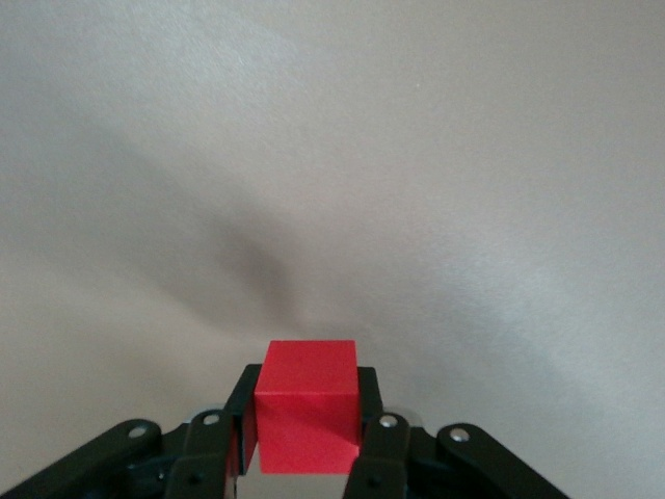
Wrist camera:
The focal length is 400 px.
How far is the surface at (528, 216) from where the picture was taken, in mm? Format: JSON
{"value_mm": 206}
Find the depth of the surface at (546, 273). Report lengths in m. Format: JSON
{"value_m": 0.212}
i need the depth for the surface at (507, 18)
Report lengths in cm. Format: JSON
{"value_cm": 18.7}
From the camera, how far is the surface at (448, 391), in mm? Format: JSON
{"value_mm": 226}
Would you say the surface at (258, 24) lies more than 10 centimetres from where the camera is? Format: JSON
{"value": true}
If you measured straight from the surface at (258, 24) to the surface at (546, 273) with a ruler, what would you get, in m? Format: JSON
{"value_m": 0.190}
